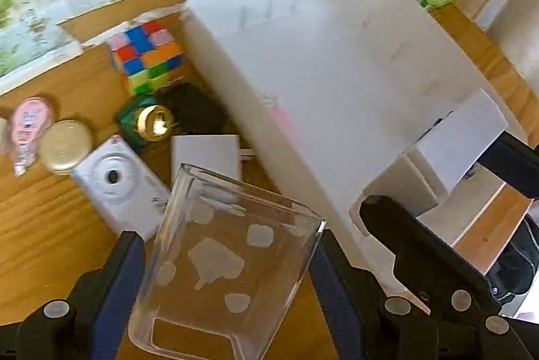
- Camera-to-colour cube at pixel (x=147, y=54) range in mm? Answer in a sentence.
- The camera is 311 mm from the colour cube at pixel (x=147, y=54).
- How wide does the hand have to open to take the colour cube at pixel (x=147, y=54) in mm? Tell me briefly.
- Just about 60 mm.
